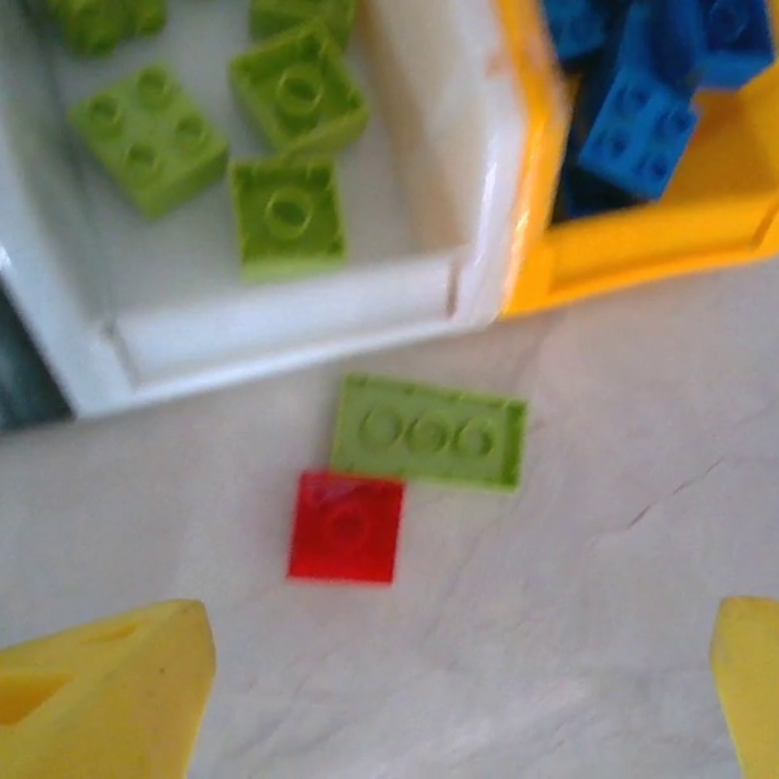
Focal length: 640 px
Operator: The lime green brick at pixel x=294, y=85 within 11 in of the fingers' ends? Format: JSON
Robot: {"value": true}
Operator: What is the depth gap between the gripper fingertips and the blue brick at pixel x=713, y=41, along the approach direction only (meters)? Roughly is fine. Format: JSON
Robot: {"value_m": 0.16}
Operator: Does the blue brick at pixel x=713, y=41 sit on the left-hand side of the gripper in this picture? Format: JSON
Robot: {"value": false}
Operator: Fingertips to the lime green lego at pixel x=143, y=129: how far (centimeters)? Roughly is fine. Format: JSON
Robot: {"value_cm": 17}
